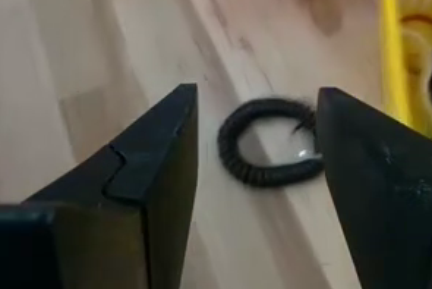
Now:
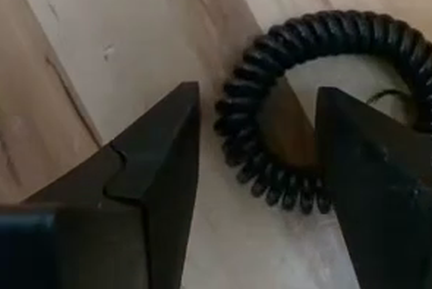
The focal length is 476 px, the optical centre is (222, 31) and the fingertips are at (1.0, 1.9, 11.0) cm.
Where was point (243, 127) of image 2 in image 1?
[227, 146]
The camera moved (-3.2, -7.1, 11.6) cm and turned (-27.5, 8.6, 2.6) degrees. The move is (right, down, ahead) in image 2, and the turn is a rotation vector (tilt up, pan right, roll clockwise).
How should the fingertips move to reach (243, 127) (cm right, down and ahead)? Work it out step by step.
Match in image 1: (227, 146)
Lens distortion: small
Corrected for the turn = (227, 146) rotated by (27.5, -8.6, -2.6) degrees = (154, -86)
Disparity in y = -86 - 127 = -213 px
Pixels from centre = -86 - 31 = -117 px
Depth = (focal length * move down - pixels from centre * move ahead) / disparity = (476 * (-7.1) - (-117) * 11.6) / (-213) = (-3379.6 - (-1357.2)) / (-213) = -2022.4 / (-213) = 9.5 cm
Right of the camera = (x - centre x) * depth / focal length = (243 - 222) * 9.5 / 476 = 0.4 cm
Down from the camera = (y - centre y) * depth / focal length = (127 - 31) * 9.5 / 476 = 1.9 cm
From the fingertips = (right, down, depth) - fingertips = (0.4, 1.9, 9.5) - (1.0, 1.9, 11.0) = (-0.6, 0.0, -1.5) cm
Between the fingers? yes
